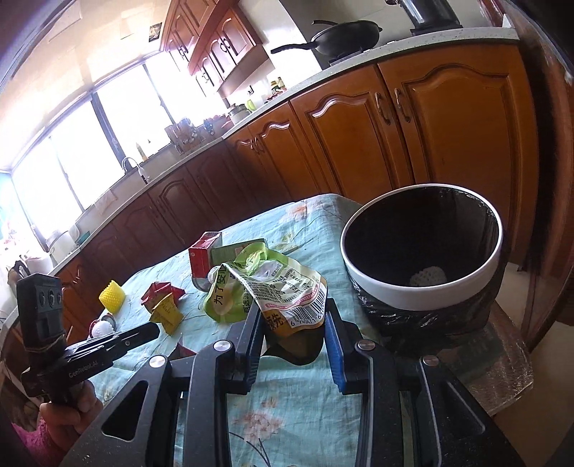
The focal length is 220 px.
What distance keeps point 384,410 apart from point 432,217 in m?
0.314

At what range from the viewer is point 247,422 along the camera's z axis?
0.482ft

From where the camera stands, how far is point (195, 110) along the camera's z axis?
1.778 m

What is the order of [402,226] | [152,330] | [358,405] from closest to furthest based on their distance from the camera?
[358,405] < [152,330] < [402,226]

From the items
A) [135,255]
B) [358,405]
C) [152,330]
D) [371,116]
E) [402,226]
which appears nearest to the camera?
[358,405]

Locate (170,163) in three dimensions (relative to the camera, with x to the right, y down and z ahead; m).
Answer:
(-1.069, -0.729, 1.655)

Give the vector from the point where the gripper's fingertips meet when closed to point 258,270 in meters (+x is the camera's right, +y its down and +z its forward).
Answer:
(-0.023, -0.021, 0.015)

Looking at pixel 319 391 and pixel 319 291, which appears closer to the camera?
pixel 319 291

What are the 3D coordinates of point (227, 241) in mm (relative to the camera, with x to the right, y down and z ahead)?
(-143, -10, 488)

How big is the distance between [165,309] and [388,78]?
776mm

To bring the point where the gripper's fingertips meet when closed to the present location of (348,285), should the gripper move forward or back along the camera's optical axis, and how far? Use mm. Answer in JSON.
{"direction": "forward", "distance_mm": 103}

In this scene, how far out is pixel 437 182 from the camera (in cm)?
57.9

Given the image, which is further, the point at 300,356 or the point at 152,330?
the point at 152,330

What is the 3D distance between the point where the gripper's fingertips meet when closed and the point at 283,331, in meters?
0.027

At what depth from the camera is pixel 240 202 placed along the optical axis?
1.680 m

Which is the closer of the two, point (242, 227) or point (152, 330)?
point (152, 330)

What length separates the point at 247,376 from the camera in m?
0.067

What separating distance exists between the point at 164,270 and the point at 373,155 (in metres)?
0.782

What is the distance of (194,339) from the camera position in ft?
0.886

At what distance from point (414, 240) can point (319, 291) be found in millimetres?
258

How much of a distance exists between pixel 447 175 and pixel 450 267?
0.422 metres

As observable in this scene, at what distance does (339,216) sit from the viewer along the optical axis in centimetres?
38.0

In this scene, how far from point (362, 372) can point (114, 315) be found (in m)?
0.710

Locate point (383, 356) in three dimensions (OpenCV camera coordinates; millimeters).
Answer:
(34, 41, 70)

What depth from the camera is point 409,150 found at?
1.917 ft

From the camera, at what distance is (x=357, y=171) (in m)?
0.823

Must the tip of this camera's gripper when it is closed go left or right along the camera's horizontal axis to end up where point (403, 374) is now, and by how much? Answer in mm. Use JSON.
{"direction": "right", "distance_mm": 40}
